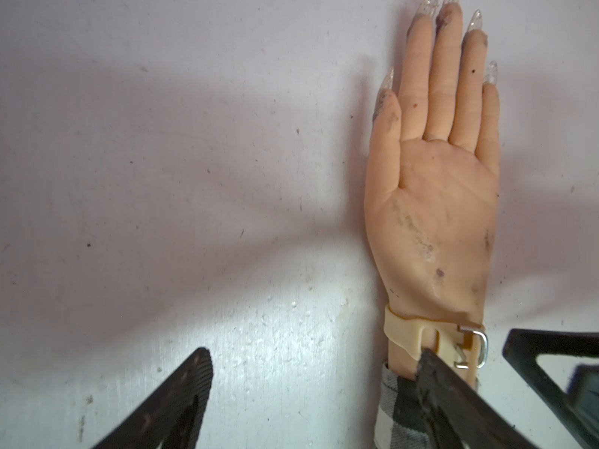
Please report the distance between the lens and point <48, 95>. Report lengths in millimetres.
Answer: 95 mm
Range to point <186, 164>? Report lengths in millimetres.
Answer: 114 mm
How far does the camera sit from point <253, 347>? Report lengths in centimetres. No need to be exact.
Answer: 13 cm
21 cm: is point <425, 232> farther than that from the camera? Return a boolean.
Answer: False
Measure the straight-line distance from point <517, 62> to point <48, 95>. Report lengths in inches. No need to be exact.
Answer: 12 in
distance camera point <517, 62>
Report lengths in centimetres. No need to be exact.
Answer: 20 cm
